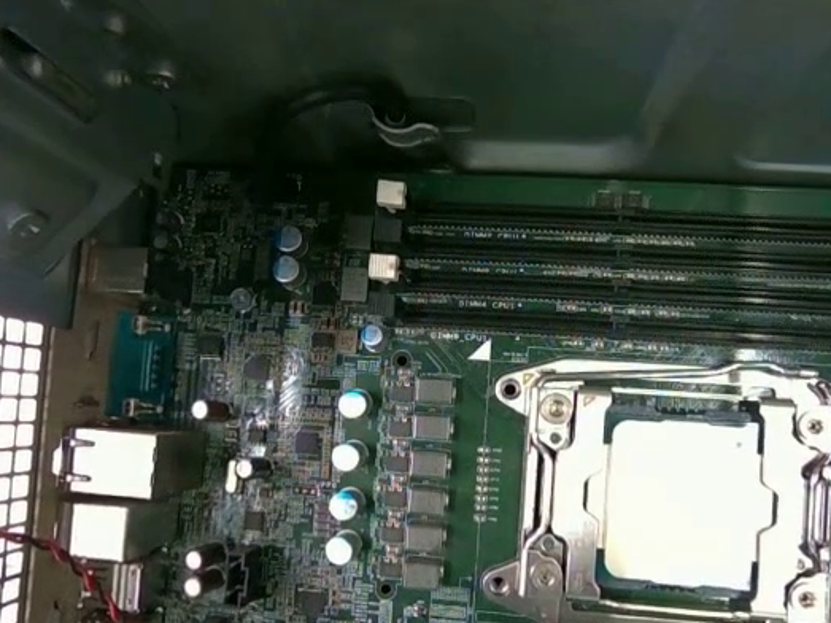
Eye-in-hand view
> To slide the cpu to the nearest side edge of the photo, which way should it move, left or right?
Right
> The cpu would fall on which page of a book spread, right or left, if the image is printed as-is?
Right
